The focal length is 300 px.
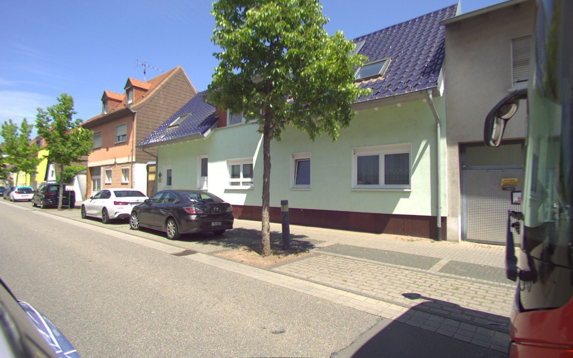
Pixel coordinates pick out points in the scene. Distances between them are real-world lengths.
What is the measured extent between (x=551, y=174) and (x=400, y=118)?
3.91 m

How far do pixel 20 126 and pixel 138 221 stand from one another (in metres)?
32.0

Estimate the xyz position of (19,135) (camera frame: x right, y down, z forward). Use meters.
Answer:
(-27.87, -4.40, 31.65)

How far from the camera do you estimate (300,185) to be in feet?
39.2

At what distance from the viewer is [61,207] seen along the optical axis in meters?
19.2

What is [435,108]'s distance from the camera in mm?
8148

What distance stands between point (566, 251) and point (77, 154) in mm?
23013

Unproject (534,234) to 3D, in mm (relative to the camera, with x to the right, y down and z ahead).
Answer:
(6373, 1387, 7507)

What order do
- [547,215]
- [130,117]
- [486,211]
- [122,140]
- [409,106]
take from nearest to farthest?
[547,215]
[486,211]
[409,106]
[130,117]
[122,140]

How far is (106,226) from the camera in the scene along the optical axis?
37.9 feet

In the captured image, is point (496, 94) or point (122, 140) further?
point (122, 140)

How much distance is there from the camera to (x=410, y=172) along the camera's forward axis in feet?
30.7

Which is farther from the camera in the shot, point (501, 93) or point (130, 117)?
point (130, 117)

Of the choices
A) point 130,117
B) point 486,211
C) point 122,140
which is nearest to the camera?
point 486,211

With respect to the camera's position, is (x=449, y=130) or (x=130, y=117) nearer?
(x=449, y=130)

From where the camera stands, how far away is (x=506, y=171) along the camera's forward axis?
7.87 meters

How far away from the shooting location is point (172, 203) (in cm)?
962

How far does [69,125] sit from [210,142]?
11073mm

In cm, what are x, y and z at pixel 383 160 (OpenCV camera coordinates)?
(331, -57, 973)

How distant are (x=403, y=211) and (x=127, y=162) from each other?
782 inches

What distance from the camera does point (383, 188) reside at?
971 cm

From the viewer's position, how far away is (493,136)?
7.81 m

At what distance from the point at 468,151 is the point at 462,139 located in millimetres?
438
